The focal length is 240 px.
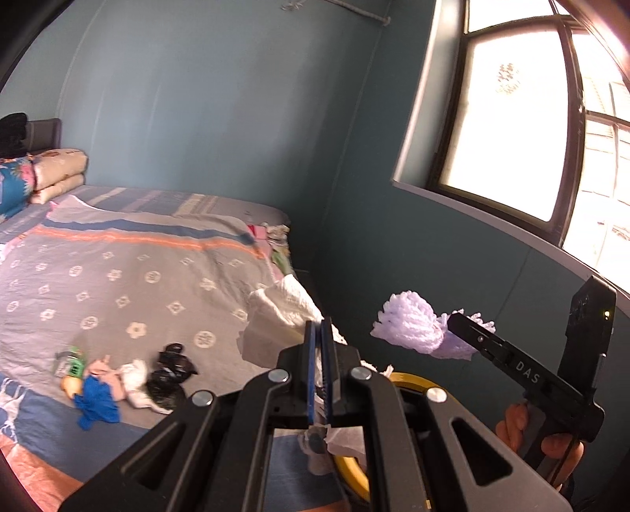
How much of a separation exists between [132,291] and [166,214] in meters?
0.745

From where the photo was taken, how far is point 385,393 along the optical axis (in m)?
0.067

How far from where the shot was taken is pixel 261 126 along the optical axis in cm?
141.9

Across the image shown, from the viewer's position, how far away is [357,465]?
9.08 inches

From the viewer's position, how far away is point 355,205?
50.19 inches

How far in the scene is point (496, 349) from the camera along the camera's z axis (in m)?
0.135

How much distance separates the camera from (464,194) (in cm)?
73.7

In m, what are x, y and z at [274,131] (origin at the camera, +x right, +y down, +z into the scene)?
(-0.277, -0.932, 1.453)

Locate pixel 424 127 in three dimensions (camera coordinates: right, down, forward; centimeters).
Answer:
(46.5, -59.4, 82.8)

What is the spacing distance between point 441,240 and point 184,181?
1.648 meters

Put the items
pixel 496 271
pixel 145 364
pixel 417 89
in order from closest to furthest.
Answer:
pixel 145 364, pixel 496 271, pixel 417 89

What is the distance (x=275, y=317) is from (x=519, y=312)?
484 millimetres

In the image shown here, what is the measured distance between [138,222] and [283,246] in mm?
617

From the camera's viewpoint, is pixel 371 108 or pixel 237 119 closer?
pixel 371 108

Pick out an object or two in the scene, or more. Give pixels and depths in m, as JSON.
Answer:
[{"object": "bed", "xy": [130, 284], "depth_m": 0.497}, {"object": "teal wall", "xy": [414, 268], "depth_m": 0.731}]

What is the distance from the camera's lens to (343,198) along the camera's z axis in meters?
1.473

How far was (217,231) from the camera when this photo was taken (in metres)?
0.845

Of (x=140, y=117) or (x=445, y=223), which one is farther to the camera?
(x=140, y=117)
